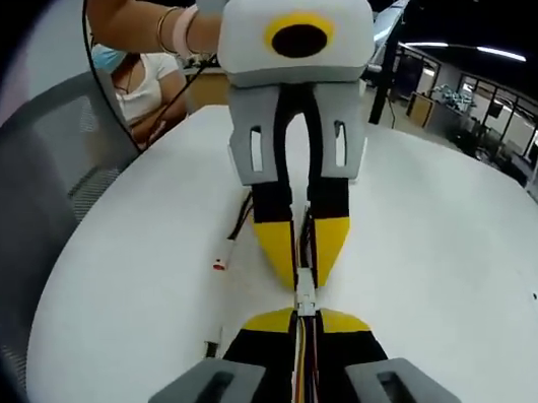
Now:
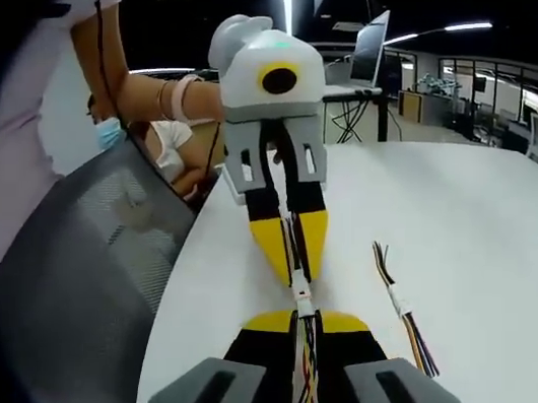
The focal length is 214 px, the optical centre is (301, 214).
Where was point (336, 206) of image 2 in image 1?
hidden
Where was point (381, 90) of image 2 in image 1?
[380, 70]
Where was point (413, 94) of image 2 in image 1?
[426, 99]
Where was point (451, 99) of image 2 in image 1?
[462, 116]
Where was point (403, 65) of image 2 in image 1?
[424, 70]
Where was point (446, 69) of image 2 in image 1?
[466, 86]
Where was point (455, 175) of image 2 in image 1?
[439, 175]
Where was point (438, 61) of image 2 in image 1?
[460, 76]
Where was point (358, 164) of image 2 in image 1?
hidden
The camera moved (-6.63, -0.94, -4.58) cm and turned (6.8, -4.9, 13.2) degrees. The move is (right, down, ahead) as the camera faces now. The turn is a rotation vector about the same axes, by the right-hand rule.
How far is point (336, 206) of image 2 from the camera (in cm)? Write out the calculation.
Match in image 1: hidden, so can't triangulate
Depth by eye ≈ 31.4 cm
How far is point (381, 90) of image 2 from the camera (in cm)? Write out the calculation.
Match in image 1: (380, 70)
Lens distortion: too large to triangulate
Depth by eye ≈ 46.6 cm
